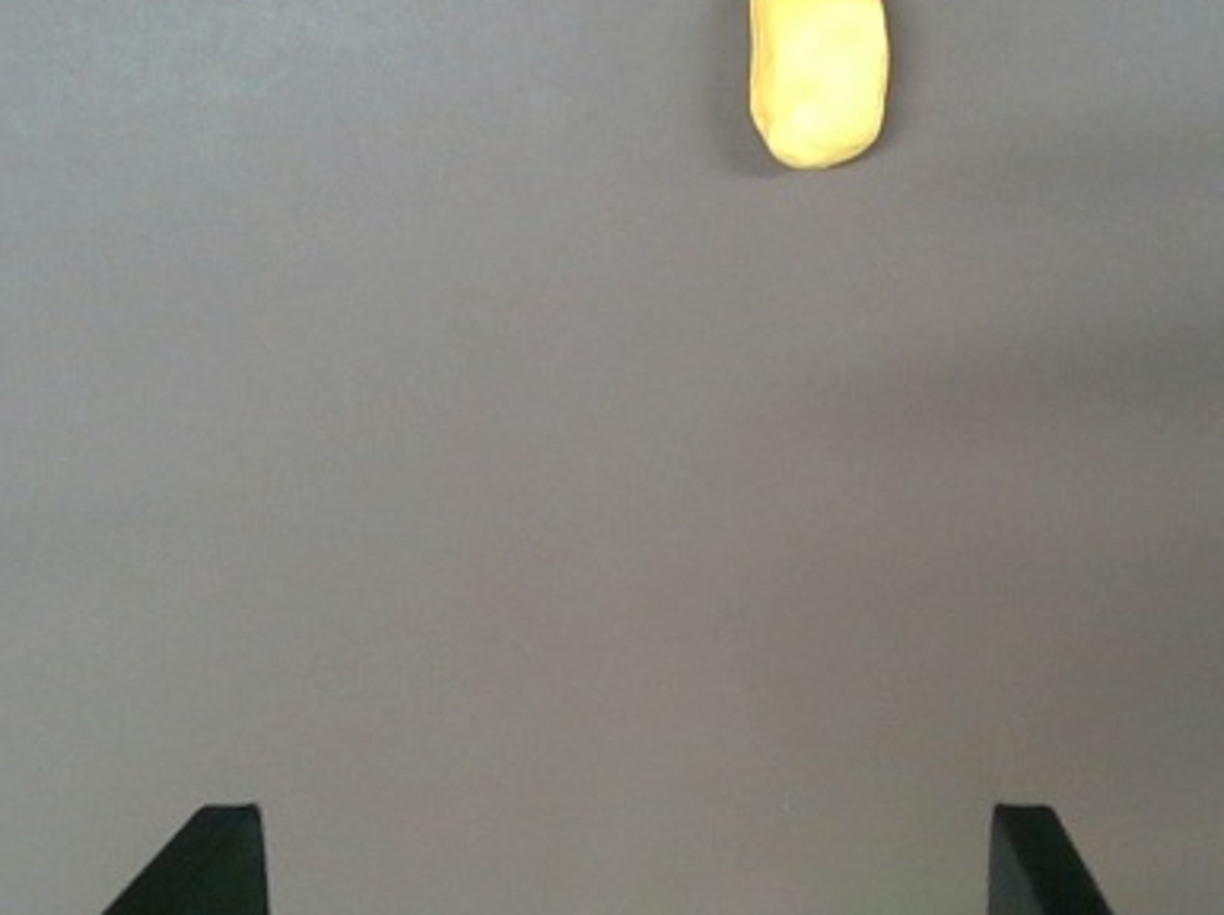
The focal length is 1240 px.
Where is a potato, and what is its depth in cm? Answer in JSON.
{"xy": [815, 11], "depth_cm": 50.6}
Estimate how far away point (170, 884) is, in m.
0.13
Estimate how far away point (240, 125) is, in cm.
56.6
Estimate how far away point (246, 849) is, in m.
0.14
